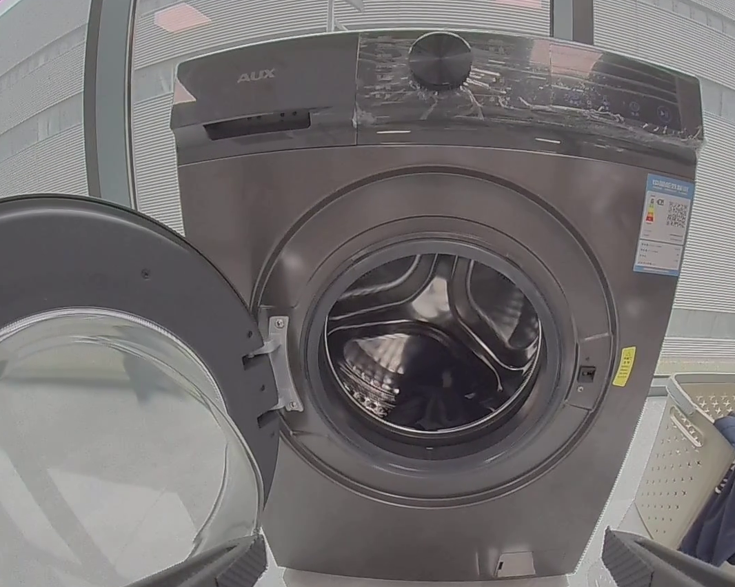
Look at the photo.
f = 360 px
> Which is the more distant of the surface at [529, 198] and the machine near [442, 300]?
the machine near [442, 300]
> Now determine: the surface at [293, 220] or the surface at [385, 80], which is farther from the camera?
the surface at [293, 220]
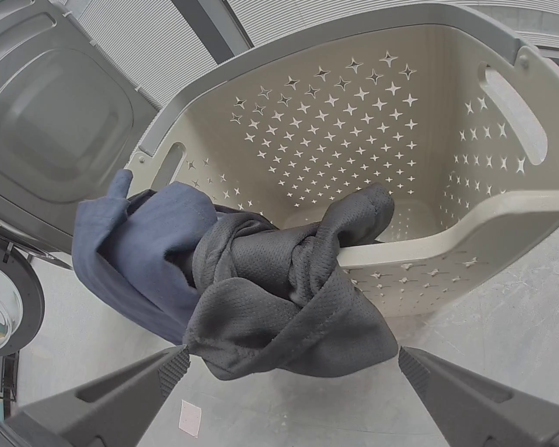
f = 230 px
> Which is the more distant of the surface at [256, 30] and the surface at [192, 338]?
the surface at [256, 30]
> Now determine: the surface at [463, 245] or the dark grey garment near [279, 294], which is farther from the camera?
the dark grey garment near [279, 294]
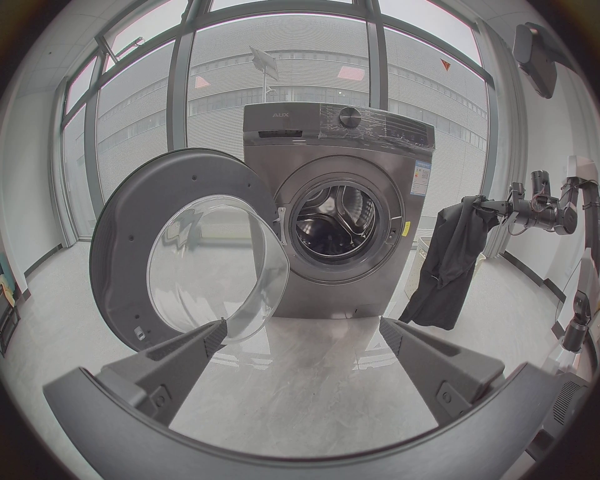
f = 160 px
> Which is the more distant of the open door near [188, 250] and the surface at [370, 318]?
the surface at [370, 318]
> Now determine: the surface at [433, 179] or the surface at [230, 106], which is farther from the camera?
the surface at [433, 179]
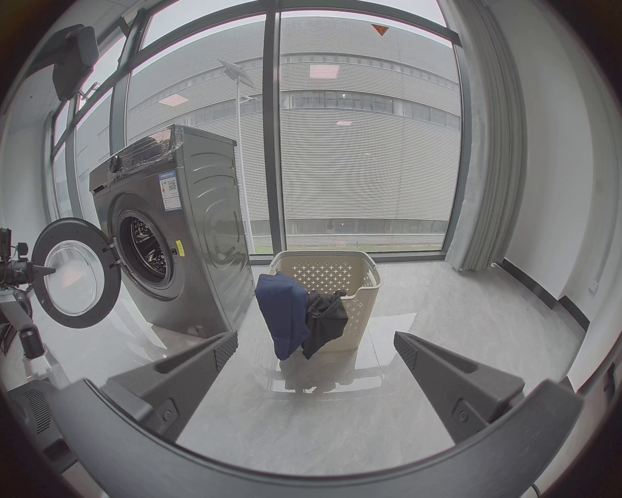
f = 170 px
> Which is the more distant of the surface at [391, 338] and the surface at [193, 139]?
the surface at [391, 338]
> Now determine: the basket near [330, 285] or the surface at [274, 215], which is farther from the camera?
the surface at [274, 215]
